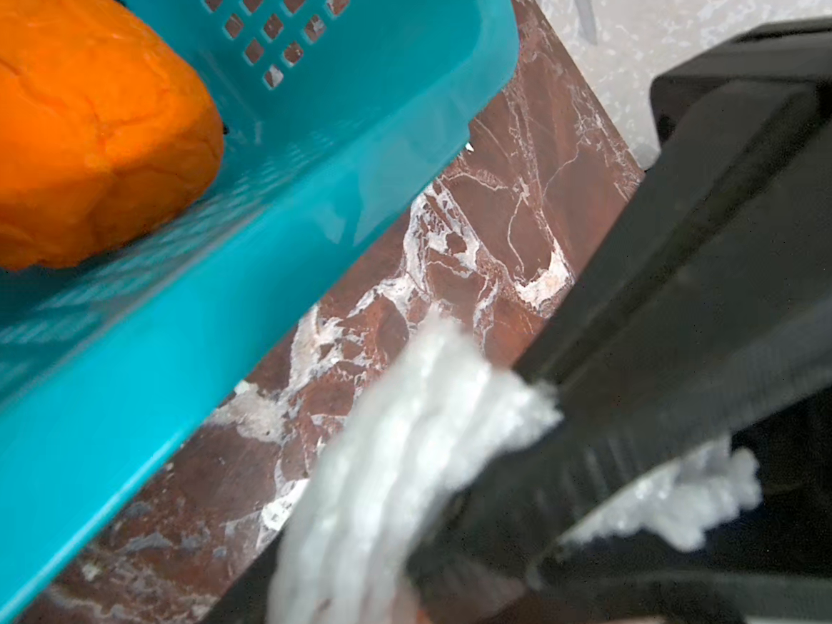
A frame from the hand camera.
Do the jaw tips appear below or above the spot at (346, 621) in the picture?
In the picture, the jaw tips are above the spot at (346, 621).
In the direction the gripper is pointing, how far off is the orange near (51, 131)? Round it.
4 centimeters or so.
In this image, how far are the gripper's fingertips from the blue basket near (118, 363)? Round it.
Looks like 7 centimeters.
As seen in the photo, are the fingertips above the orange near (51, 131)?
No.
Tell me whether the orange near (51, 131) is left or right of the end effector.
Going by the photo, left.
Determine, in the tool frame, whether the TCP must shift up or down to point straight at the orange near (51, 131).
It's up in the gripper's frame.
